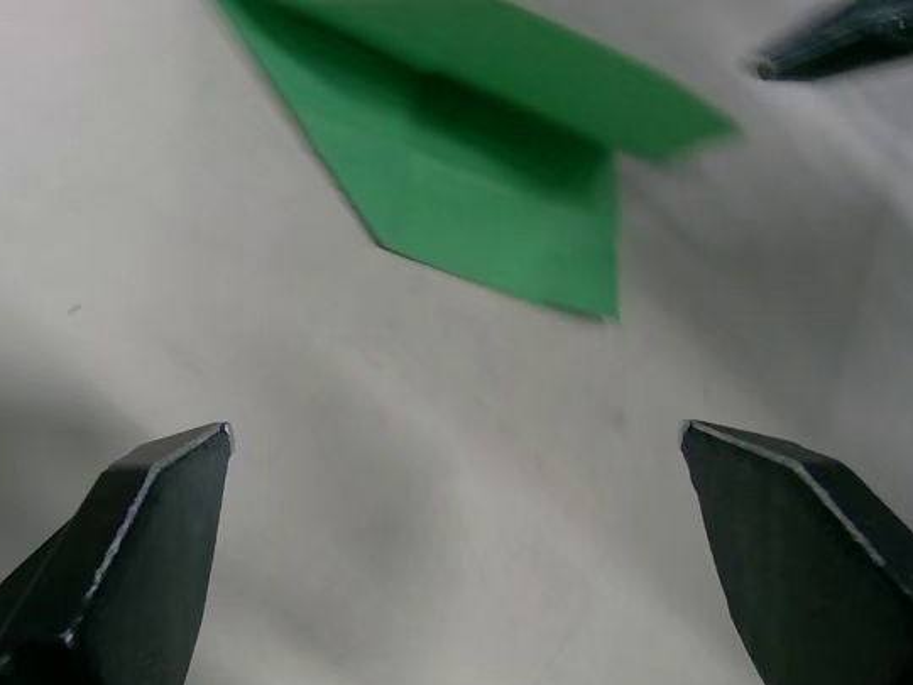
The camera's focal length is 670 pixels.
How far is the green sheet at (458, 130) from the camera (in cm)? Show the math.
True span ≈ 13.2 cm
Edges: (237, 29), (618, 203)
Apparent span = √((618 - 237)² + (203 - 29)²) = 419 px
Depth = focal length × true span / apparent span = 670 × 13.2 / 419 = 21.1 cm
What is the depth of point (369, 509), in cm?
15.9
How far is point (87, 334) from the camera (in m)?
0.145
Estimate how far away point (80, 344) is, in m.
0.144
